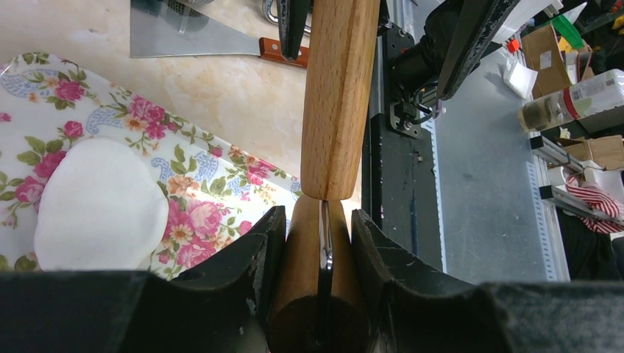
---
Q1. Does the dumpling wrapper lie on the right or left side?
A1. left

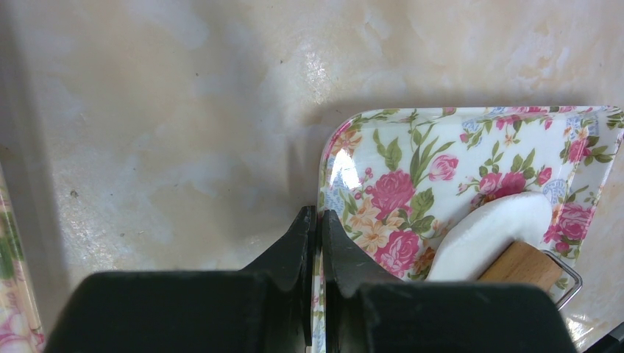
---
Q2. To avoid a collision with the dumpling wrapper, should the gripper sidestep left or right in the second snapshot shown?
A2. left

